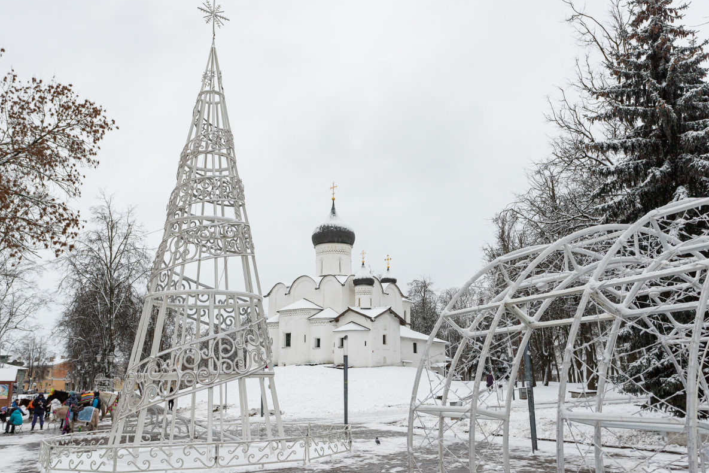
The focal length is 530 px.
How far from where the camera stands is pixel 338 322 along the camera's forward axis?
42.4 meters

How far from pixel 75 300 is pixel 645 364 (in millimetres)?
22608

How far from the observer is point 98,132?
31.0 ft

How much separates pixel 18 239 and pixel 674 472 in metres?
11.2

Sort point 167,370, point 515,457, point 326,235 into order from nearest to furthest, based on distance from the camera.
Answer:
point 167,370 < point 515,457 < point 326,235

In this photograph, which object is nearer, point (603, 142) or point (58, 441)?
point (58, 441)

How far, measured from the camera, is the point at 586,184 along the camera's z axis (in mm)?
17085

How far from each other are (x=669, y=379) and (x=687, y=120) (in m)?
6.10

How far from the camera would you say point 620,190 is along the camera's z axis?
43.4 feet

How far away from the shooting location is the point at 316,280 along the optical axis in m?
47.1

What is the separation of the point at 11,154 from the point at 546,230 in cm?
1383

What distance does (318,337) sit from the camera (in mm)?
42165

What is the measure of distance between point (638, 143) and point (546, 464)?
786 cm

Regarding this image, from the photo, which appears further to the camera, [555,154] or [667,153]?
[555,154]

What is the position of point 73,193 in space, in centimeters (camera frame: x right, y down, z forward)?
(-515, -79, 954)

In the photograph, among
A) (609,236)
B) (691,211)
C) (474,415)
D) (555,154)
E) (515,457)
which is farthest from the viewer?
(555,154)

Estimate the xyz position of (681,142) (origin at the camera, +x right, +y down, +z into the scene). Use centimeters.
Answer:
(744, -215, 1212)

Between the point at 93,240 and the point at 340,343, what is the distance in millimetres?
21021

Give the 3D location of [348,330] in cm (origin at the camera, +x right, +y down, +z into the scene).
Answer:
(-48, 725, 4043)

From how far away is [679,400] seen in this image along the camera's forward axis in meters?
11.4

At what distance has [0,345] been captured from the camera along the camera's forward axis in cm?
3165

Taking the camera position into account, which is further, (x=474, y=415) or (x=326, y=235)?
(x=326, y=235)

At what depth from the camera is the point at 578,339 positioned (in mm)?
25914
